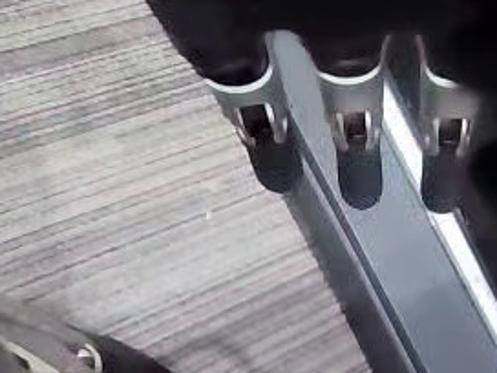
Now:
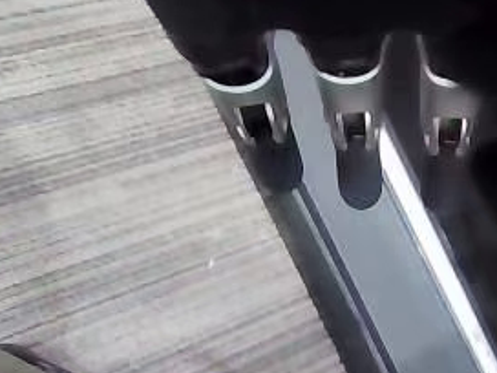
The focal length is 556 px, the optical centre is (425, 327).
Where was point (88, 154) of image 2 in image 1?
[81, 106]
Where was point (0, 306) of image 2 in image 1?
[0, 259]
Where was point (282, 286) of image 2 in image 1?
[280, 237]
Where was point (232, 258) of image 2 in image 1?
[230, 210]
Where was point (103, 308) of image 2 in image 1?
[103, 260]
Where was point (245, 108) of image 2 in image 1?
on the gripper
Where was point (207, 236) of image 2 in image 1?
[204, 188]
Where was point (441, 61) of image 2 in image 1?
on the gripper
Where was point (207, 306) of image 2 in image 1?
[206, 257]
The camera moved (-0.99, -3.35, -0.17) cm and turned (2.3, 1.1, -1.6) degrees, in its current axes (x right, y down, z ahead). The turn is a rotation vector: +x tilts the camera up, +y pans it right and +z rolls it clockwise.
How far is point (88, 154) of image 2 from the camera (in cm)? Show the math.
In image 1: (81, 106)
Lens distortion: small
With the camera's turn undone = (81, 106) rotated by (-2.3, -1.1, 1.6) degrees = (78, 119)
Parallax in y = 119 - 154 = -35 px
Pixels from centre = 119 - 327 = -208 px
Depth = (focal length × move down - pixels from centre × move ahead) / parallax = (556 × (-3.35) - (-208) × (-0.17)) / (-35) = (-1862.6 - 35.36) / (-35) = -1897.96 / (-35) = 54.2 cm
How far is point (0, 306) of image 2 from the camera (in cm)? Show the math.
In image 1: (0, 259)
Lens distortion: small
With the camera's turn undone = (0, 259) rotated by (-2.3, -1.1, 1.6) degrees = (-13, 269)
Parallax in y = 269 - 306 = -37 px
Pixels from centre = 269 - 327 = -58 px
Depth = (focal length × move down - pixels from centre × move ahead) / parallax = (556 × (-3.35) - (-58) × (-0.17)) / (-37) = (-1862.6 - 9.86) / (-37) = -1872.46 / (-37) = 50.6 cm
